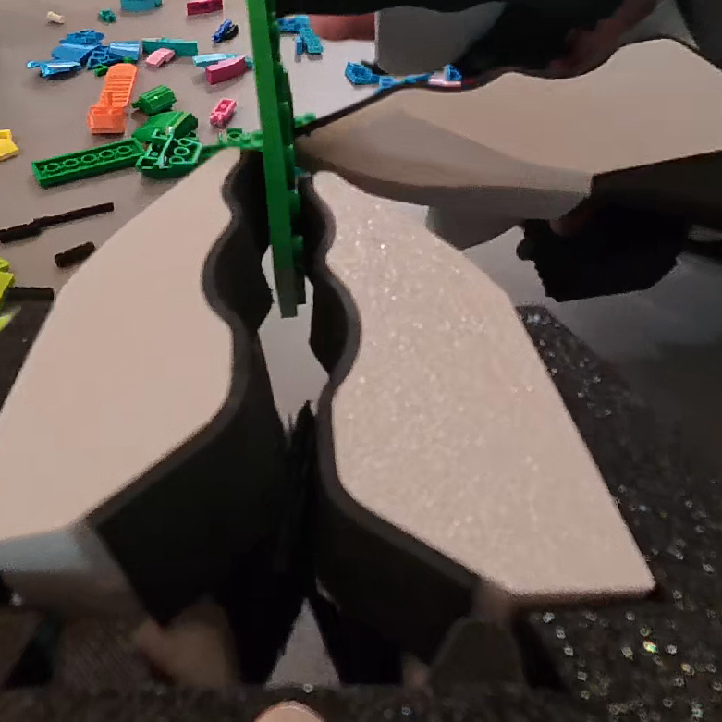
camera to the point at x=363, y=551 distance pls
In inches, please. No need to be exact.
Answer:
The point at x=363, y=551 lies at roughly 3 inches from the camera.
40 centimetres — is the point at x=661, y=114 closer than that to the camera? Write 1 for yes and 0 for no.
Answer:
1
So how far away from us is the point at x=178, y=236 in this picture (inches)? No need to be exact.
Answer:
In this image, the depth of the point at x=178, y=236 is roughly 4 inches.
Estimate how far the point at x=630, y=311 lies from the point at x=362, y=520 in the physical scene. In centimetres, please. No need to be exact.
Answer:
The 3D distance between the point at x=362, y=520 and the point at x=630, y=311 comes to 22 centimetres.
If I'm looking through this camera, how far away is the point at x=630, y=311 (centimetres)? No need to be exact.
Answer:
The point at x=630, y=311 lies at roughly 27 centimetres from the camera.
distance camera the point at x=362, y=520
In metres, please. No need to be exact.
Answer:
Along the camera's viewing axis, the point at x=362, y=520 is 0.07 metres out.
